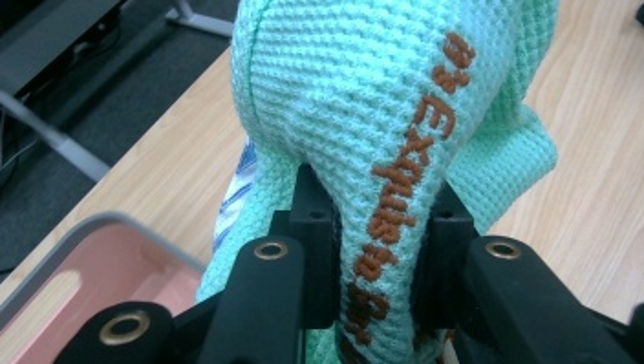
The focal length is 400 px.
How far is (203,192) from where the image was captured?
39.9 cm

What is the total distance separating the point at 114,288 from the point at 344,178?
31.7cm

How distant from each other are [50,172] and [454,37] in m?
1.758

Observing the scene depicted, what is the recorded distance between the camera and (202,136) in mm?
443

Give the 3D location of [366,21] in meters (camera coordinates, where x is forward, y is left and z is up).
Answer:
(0.079, -0.009, 0.032)

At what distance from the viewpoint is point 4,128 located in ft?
5.444

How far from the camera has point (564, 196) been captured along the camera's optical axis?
0.985ft

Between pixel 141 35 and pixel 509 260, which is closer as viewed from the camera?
pixel 509 260

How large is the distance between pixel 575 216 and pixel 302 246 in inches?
11.20

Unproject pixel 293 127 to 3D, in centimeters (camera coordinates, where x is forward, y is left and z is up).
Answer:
(9.4, 0.7, 1.3)

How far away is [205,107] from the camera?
0.466m

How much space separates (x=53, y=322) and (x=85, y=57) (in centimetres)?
195.0

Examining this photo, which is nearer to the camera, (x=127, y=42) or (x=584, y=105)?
(x=584, y=105)

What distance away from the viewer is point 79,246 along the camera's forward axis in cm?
30.0

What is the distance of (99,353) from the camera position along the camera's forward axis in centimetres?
5.5

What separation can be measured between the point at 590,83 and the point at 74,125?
1.800m

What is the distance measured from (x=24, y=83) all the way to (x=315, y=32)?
1801 millimetres

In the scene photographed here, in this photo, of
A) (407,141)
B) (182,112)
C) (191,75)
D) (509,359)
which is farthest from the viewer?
(191,75)

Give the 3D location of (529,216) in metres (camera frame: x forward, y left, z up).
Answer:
(0.299, -0.161, -0.027)

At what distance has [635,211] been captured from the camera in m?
0.280

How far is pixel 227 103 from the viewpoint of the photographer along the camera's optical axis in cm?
45.9

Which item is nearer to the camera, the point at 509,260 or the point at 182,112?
the point at 509,260

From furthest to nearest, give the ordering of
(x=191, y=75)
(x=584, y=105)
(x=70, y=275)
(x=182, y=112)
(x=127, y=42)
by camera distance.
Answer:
(x=127, y=42), (x=191, y=75), (x=182, y=112), (x=584, y=105), (x=70, y=275)
